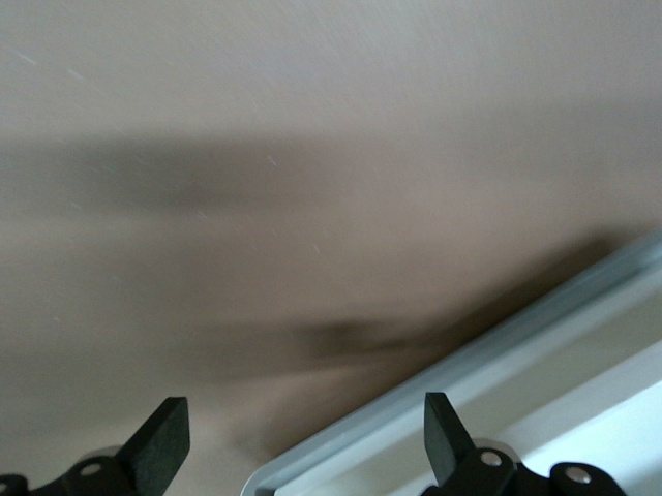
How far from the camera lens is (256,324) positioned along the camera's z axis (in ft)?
0.662

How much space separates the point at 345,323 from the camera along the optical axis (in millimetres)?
206

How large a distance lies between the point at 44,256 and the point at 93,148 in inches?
2.24

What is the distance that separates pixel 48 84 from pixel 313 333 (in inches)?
6.08

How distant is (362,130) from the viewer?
0.167m

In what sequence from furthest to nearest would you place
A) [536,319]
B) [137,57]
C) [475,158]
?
[536,319], [475,158], [137,57]

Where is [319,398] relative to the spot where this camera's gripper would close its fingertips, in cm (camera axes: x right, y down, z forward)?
(0.2, 2.0, 6.1)

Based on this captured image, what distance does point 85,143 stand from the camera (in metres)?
0.160

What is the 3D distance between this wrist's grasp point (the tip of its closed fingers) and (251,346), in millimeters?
55

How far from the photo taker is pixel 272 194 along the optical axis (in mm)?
175

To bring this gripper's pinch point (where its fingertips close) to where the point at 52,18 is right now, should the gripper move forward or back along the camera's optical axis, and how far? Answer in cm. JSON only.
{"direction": "back", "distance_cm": 2.3}

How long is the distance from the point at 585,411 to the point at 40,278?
0.254 meters

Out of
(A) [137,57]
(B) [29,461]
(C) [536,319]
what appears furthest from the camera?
(B) [29,461]

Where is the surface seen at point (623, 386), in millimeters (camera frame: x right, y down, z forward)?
(128, 59, 175)

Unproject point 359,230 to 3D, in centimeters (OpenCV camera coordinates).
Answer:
(1.2, -1.0, 18.6)

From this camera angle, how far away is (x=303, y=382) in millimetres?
220

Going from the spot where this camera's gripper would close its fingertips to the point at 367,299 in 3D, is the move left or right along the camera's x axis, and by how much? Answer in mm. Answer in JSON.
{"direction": "right", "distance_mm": 27}

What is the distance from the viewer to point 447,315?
209 millimetres

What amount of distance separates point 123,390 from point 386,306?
146mm

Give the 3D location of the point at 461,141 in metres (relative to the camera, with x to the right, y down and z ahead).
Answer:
(0.055, -0.048, 0.173)

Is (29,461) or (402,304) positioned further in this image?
(29,461)

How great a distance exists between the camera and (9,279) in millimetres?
180

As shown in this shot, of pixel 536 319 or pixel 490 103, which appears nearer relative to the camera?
pixel 490 103

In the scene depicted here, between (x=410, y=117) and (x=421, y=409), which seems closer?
(x=410, y=117)

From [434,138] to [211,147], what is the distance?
9.4 centimetres

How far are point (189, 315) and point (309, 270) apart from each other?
0.064 m

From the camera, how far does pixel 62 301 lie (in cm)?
18.7
